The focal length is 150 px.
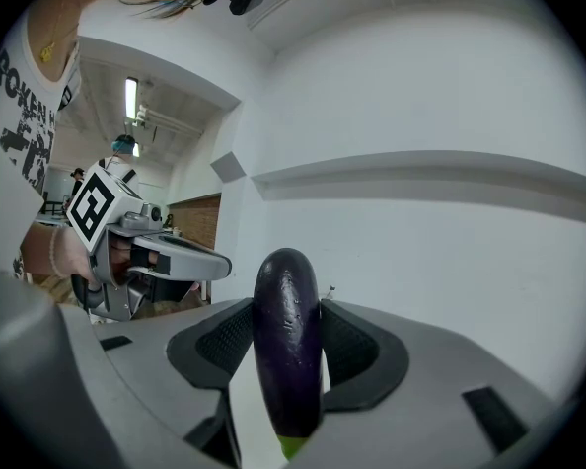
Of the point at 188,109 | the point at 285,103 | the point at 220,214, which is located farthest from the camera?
the point at 188,109

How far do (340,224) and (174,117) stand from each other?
482.4 cm

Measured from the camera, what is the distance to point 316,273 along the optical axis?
0.906m

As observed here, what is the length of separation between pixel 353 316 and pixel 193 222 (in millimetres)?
3480

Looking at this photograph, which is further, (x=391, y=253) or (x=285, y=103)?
(x=285, y=103)

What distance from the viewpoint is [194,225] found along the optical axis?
2748 millimetres

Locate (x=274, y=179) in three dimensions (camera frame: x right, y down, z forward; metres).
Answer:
(-0.144, -0.442, 1.138)

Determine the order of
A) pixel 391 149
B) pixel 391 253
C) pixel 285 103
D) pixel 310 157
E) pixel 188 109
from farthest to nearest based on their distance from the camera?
pixel 188 109 → pixel 285 103 → pixel 310 157 → pixel 391 253 → pixel 391 149

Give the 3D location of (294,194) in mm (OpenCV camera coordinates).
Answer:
(12, -293, 1055)

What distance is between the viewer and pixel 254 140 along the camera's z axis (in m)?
1.153

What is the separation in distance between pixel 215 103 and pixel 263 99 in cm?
50.9

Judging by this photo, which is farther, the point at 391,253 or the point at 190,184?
the point at 190,184

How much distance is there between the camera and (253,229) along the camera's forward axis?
1228mm

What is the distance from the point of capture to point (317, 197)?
0.933m

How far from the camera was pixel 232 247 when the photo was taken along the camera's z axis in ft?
3.924

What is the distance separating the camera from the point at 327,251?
87.1cm

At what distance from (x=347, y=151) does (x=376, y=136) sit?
0.519 feet

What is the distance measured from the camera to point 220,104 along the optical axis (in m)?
1.129

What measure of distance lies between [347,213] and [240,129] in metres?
1.099

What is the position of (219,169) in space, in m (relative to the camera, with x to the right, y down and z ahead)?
(-0.717, -0.636, 1.287)

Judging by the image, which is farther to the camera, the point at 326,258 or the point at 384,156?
the point at 326,258

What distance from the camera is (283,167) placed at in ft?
3.050

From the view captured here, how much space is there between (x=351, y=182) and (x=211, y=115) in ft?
13.170
